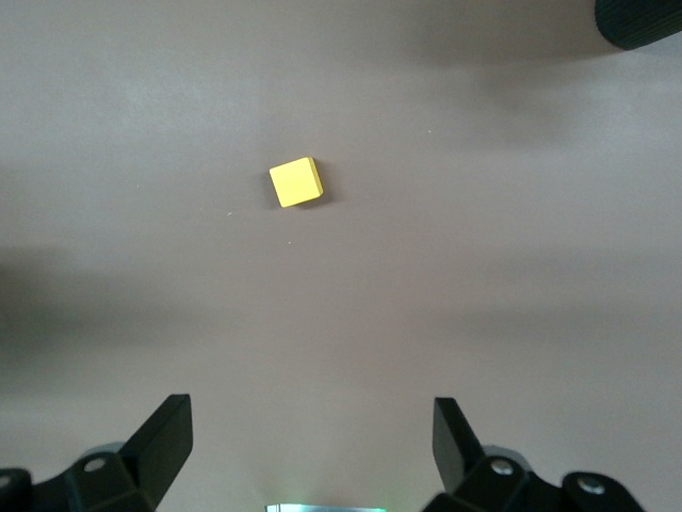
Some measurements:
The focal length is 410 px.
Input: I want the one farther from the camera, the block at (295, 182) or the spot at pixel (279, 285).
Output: That's the spot at pixel (279, 285).
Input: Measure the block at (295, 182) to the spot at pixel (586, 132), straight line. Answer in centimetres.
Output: Best guess: 36.7 centimetres.
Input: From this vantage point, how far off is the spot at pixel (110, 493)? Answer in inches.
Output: Roughly 3.8 inches.
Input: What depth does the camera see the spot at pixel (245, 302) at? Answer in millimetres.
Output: 588 millimetres from the camera.
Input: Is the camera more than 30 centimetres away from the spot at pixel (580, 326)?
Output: yes
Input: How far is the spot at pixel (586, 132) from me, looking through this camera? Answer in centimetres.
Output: Roughly 51.0 centimetres from the viewpoint.
